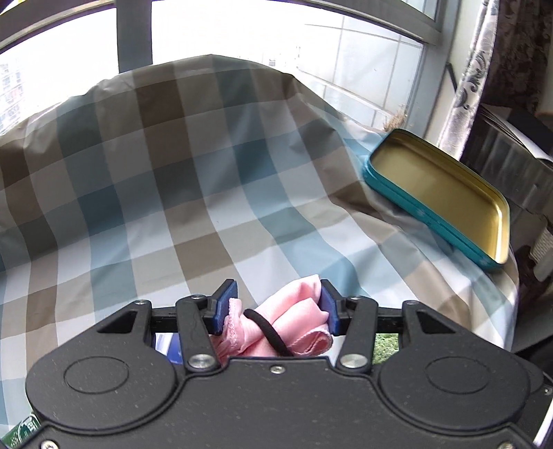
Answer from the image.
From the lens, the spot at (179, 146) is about 347 millimetres away.
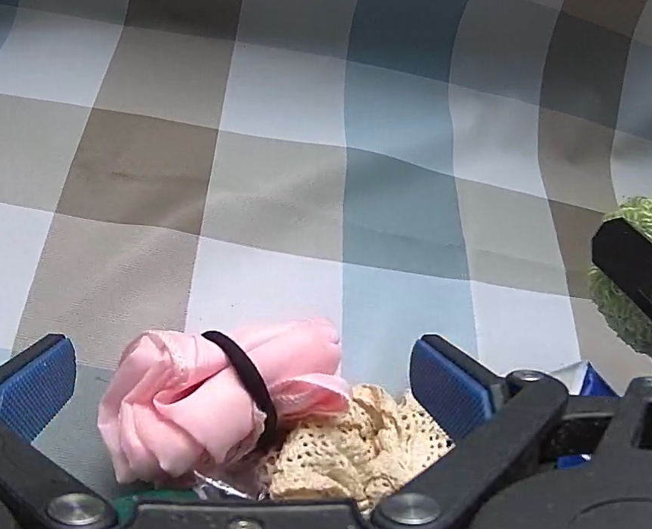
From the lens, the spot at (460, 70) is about 313 millimetres away.
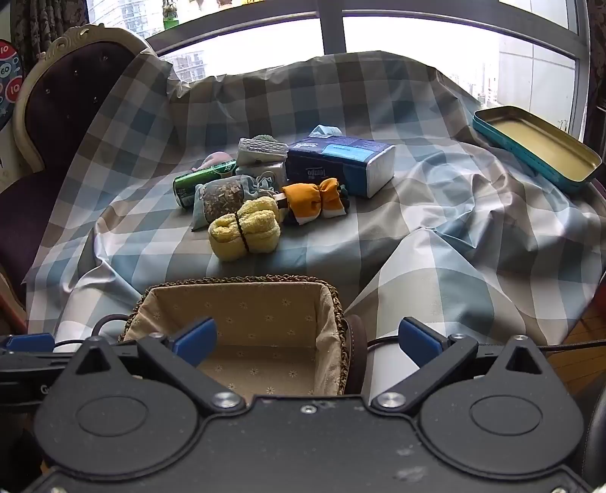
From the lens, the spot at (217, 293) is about 301 millimetres away.
